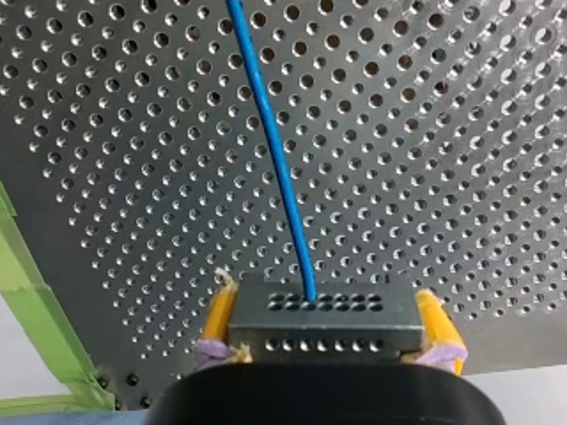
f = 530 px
Q: Checking: how far is the surface at (484, 91) from my camera right now, in m?
A: Depth: 0.324 m.
Q: How much distance separates the camera from the surface at (0, 115), in m?
A: 0.365 m from the camera.
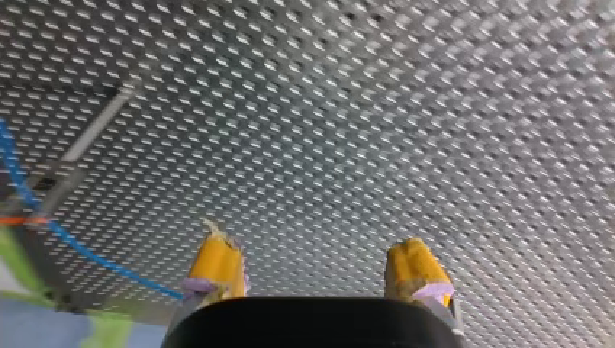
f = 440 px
Q: Checking: how far is the surface at (341, 234) from my camera right now, in m?
A: Depth: 0.479 m.
Q: How much distance separates the camera from the surface at (595, 221), in m?
A: 0.417 m from the camera.
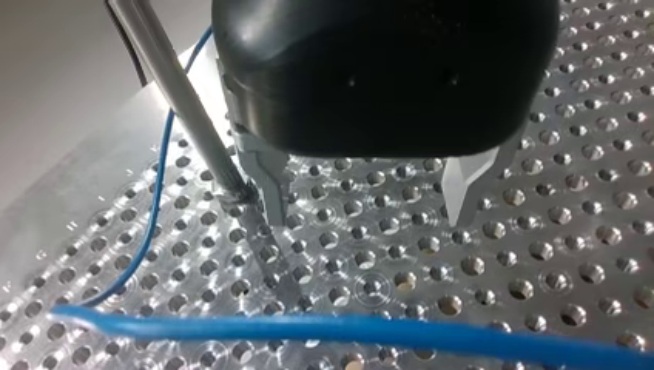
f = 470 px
Q: Checking: how far is the surface at (562, 47) from my camera right now, in m?
A: Depth: 0.259 m.
Q: How much distance separates the camera from the surface at (108, 188), in m?
A: 0.257 m from the camera.
